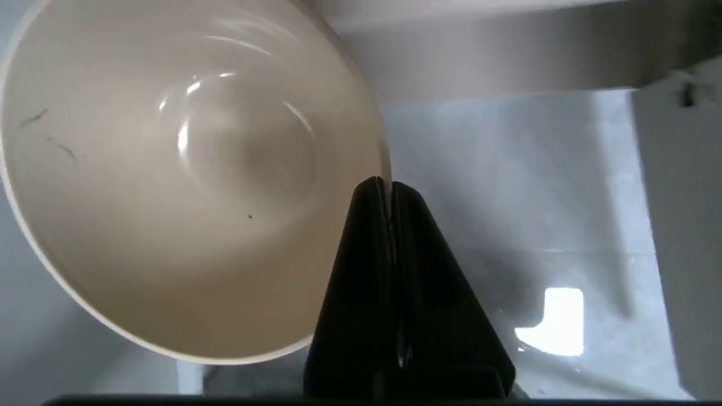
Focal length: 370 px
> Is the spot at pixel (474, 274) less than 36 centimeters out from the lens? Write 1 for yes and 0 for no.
0
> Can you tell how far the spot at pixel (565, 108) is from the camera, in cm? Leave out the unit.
58.1
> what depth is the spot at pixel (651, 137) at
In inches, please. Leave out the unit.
17.4
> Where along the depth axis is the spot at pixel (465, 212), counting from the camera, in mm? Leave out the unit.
651
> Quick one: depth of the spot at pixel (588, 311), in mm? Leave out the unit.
638
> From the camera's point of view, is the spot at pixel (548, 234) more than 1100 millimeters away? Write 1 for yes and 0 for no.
0
